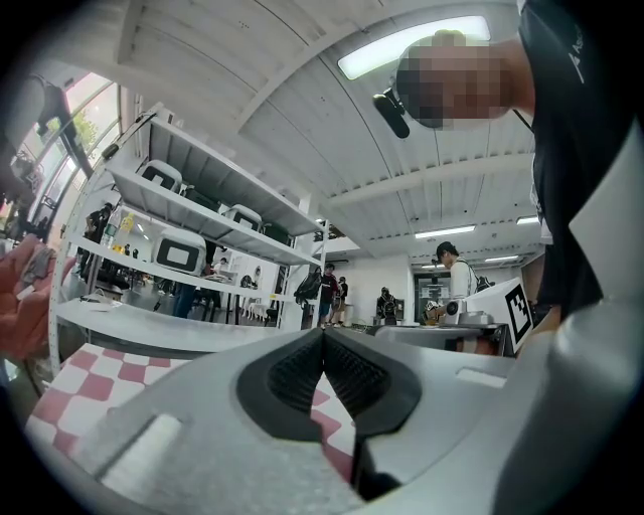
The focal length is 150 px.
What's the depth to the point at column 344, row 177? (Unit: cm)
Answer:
About 241.5 centimeters.
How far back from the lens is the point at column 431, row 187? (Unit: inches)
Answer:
I'd estimate 86.2 inches.
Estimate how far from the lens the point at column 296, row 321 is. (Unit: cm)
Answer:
Approximately 196.5 centimeters.
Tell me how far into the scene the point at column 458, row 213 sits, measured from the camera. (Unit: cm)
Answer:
Somewhere near 261.8 centimeters.
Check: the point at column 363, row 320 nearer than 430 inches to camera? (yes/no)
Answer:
yes
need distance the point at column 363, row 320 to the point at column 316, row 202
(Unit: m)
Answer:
About 4.079 meters.
